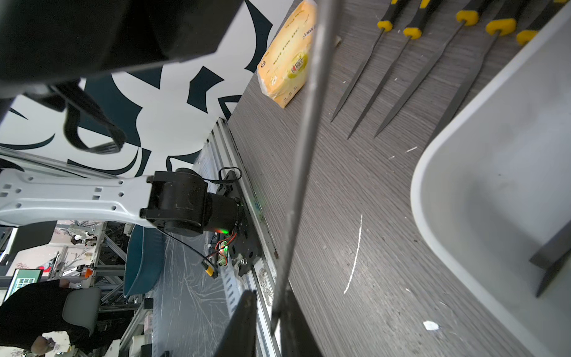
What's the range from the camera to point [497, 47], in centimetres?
18.1 centimetres.
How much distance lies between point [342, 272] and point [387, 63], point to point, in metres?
Estimated: 0.224 metres.
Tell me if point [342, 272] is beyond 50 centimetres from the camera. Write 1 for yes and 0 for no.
0
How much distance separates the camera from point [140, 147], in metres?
Around 0.554 metres.
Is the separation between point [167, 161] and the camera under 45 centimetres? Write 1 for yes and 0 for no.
0
